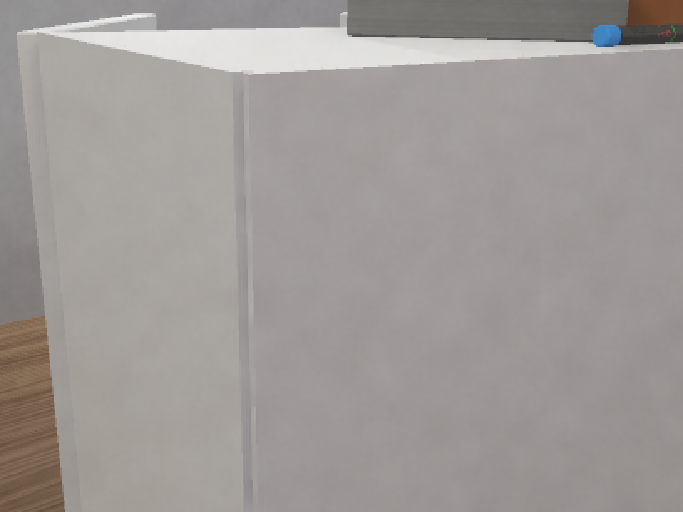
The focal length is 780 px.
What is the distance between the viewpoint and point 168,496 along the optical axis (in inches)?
13.91

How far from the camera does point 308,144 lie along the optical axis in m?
0.259

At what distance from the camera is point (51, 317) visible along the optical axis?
43.8cm

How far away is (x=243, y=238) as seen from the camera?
0.259 meters

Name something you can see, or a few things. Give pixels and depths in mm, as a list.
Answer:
- pencil (650, 34): 388 mm

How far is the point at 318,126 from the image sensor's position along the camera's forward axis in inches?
10.22

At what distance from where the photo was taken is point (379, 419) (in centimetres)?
31.8
